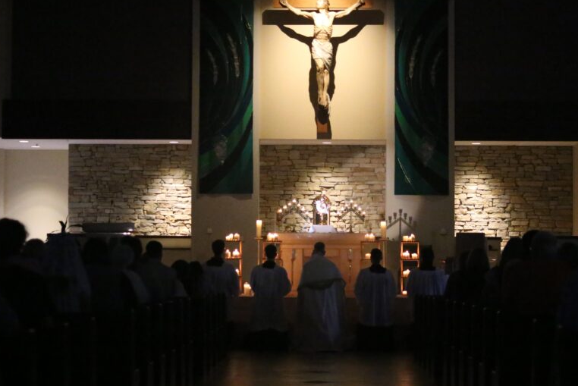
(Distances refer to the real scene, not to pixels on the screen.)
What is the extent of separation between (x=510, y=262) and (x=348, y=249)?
9191mm

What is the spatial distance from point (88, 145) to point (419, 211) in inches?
222

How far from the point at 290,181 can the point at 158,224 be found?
232cm

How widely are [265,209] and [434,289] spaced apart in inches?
206

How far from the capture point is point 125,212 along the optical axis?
1807 cm

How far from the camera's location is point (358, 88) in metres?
17.2

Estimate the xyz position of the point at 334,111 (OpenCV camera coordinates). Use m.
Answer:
(0.73, -1.29, 17.18)

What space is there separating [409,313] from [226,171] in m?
4.53

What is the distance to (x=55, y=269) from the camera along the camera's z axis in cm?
605

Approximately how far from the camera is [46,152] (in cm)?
1922

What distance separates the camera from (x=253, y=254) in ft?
54.6

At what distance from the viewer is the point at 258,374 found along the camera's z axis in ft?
33.1

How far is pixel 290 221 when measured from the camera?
1778 cm

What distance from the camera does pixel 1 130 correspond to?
16830 millimetres

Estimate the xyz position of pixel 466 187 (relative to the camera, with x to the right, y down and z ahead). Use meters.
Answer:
(2.99, -0.09, 18.21)

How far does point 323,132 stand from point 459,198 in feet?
9.28

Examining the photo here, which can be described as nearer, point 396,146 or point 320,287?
point 320,287

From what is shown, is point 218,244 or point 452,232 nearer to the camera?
point 218,244

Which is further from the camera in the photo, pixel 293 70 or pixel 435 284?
pixel 293 70

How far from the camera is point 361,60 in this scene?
1722 centimetres

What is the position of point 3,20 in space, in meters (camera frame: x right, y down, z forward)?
(-4.43, -2.67, 16.89)
